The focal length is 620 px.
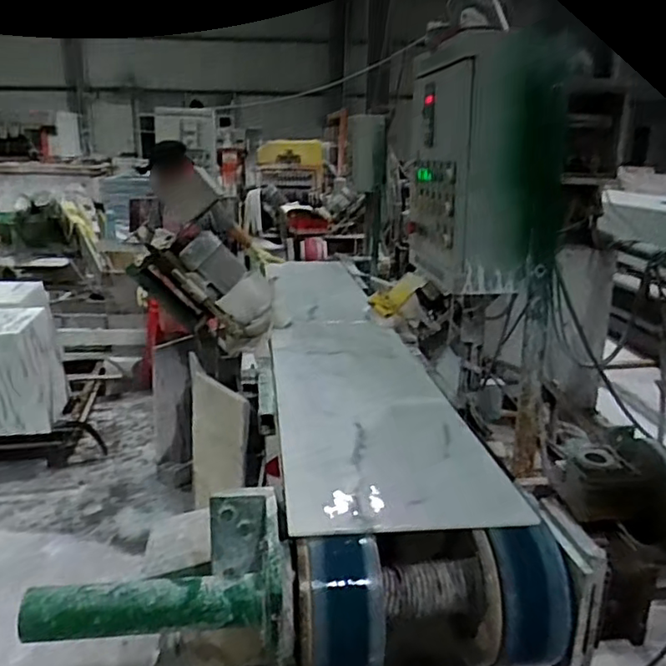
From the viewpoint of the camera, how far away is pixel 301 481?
48.27 inches

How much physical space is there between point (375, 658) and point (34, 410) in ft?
6.673

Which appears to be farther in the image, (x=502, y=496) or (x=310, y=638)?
(x=502, y=496)

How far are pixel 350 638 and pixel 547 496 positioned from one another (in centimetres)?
48.9

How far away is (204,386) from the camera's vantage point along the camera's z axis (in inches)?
72.96

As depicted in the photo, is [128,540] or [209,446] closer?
[209,446]

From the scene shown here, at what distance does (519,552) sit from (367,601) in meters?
0.276

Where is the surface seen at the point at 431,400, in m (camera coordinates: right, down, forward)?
(0.252, 0.172, 1.599)

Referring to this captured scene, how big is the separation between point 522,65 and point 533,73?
0.027m

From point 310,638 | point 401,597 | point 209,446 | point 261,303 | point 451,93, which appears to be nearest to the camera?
point 310,638

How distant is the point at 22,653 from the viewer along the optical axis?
1.690 metres

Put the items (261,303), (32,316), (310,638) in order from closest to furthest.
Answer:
(310,638) → (261,303) → (32,316)

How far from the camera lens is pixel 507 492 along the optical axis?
116.3 cm

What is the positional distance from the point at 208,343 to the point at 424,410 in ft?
3.563

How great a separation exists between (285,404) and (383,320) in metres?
0.822

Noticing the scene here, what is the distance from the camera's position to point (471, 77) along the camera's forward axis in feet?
3.784

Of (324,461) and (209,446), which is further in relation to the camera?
(209,446)

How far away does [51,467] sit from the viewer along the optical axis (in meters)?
2.682

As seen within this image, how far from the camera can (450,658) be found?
65.11 inches

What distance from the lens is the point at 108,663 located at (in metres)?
1.714

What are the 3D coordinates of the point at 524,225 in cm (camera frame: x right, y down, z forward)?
(37.5, -21.0, 121.9)

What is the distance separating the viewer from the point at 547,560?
106.4 centimetres

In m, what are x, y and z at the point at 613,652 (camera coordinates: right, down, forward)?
(0.794, 0.902, 1.761)
